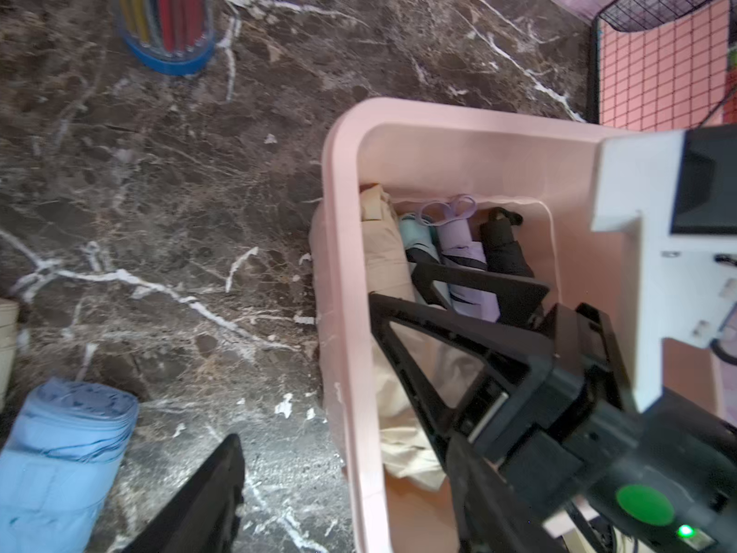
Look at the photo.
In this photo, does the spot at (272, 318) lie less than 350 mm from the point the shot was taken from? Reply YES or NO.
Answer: YES
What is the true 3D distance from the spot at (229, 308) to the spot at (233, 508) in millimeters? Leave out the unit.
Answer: 184
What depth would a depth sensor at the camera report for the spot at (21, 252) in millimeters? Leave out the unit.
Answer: 192
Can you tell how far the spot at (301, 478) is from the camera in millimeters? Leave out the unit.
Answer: 261
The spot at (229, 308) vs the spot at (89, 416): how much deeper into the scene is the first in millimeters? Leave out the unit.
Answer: 73
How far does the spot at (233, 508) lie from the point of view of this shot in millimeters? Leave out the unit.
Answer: 82
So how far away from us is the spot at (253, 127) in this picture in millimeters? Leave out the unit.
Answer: 260
